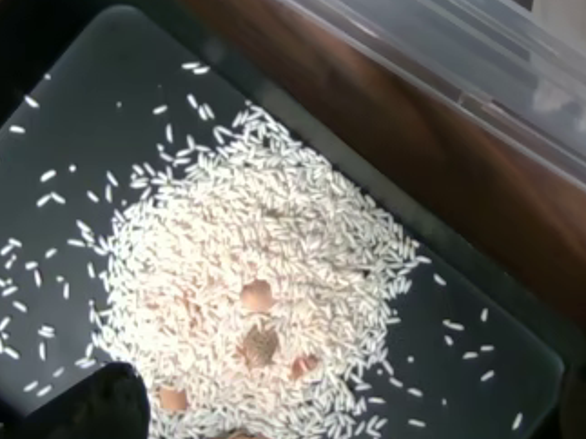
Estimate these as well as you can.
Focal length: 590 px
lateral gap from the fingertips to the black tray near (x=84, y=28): left 10.7 cm
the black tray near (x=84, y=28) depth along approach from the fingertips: 17.1 cm
